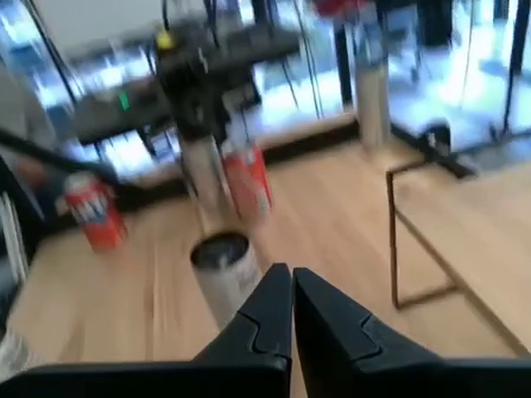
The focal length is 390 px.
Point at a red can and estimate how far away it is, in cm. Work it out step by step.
Position in the image: (95, 213)
Opposite edges: (75, 173), (113, 247)
Apparent span = sqrt((113 - 75)^2 + (247 - 173)^2) = 83 px
Physical span: about 13.8 cm
Depth = focal length * physical span / apparent span = 390 * 13.8 / 83 = 64.8 cm
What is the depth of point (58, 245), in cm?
72.0
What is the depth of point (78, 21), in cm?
269.2
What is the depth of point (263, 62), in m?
1.119
